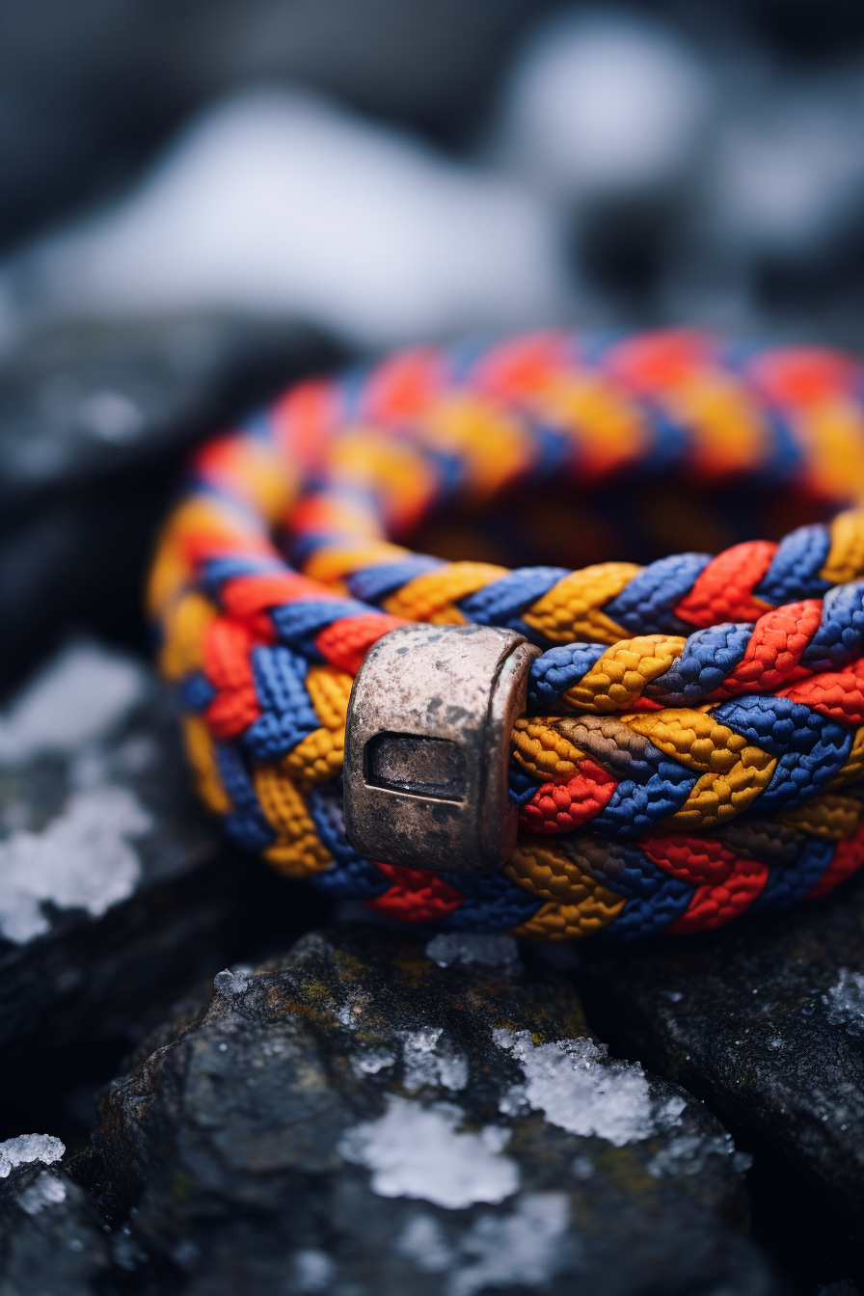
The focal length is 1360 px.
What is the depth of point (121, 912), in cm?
9.5
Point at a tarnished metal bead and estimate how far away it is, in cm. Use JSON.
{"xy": [436, 746], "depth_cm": 7.9}
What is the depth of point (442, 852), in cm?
7.9
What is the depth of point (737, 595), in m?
0.087
